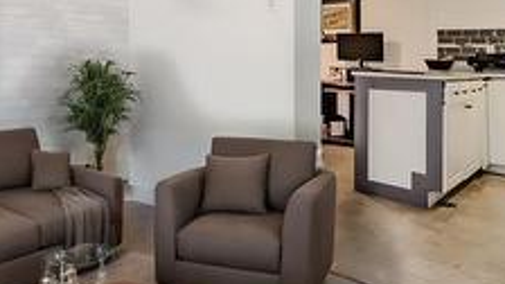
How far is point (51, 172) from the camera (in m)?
3.211
